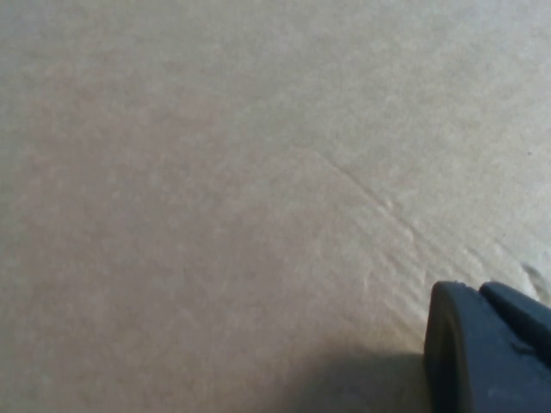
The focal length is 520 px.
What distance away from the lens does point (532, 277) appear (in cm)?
15.0

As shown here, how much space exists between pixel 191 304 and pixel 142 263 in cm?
1.8

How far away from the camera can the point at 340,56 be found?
0.196m

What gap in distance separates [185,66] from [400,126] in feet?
0.254

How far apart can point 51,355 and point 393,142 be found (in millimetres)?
118

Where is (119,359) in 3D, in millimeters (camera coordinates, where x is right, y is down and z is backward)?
(-37, 35, -123)

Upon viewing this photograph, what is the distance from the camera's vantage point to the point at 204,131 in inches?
6.59

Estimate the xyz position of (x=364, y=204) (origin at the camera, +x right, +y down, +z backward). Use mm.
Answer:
(26, -2, -156)

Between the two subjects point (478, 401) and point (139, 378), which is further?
point (139, 378)

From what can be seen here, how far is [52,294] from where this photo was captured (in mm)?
131

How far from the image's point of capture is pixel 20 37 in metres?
0.183

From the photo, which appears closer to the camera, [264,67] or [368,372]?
[368,372]

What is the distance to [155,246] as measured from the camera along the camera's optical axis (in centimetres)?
14.2

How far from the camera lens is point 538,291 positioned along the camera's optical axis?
5.81 inches

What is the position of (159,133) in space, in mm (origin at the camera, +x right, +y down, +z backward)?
(-37, -25, -165)

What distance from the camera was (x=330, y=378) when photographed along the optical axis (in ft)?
0.410

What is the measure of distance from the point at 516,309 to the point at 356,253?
51 millimetres

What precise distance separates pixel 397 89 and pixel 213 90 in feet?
0.215

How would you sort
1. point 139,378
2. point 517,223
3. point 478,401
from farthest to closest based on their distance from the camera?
point 517,223
point 139,378
point 478,401

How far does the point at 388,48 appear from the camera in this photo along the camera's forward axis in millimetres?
202

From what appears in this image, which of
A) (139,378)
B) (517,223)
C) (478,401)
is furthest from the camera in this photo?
(517,223)

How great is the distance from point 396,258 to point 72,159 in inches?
3.88
